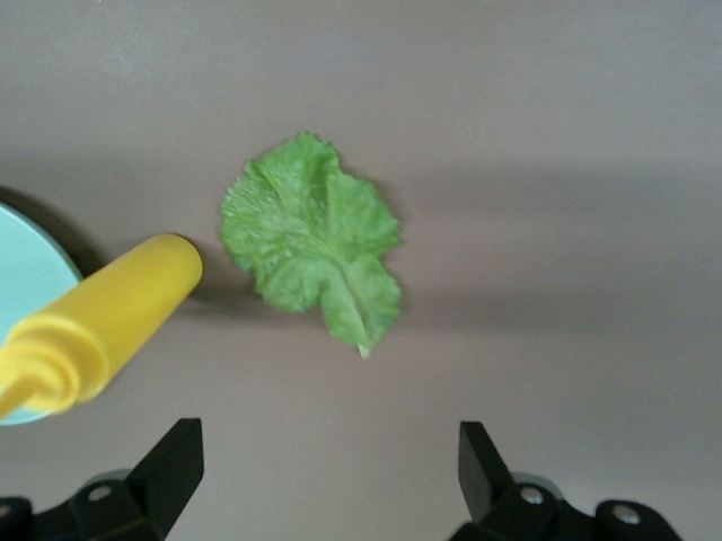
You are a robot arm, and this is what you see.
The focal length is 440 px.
How far is the mint-green plate located at (38, 271) beyond where the jaws currently end, along the gripper axis?
A: 1.8 cm
B: 16.8 cm
C: 3.7 cm
D: 7.9 cm
B
So if I just push forward from here, do I pass within 5 cm of the yellow squeeze bottle located at (61, 354)?
A: Yes
B: No
B
How far forward is the yellow squeeze bottle located at (61, 354), measured from the fingertips along where the gripper points?
A: 6.9 cm
B: 2.5 cm
C: 4.2 cm
B
left shift needed to align gripper with the mint-green plate located at (38, 271)?
A: No
B: Yes
B
what in-plane offset gets the end effector aligned with the green lettuce leaf located at (307, 225) in the wrist cam view
A: right: 2.7 cm, then up: 7.5 cm
B: right: 2.7 cm, then down: 7.5 cm
C: left: 2.7 cm, then up: 7.5 cm
D: left: 2.7 cm, then down: 7.5 cm
C
What's the approach-axis offset to the green lettuce leaf located at (307, 225) from the fingertips?
A: 26.5 cm
B: 15.0 cm
B
In the robot's wrist image, does the tool tip move up or down to aim at the mint-green plate located at (38, 271)?
A: down
B: up
B
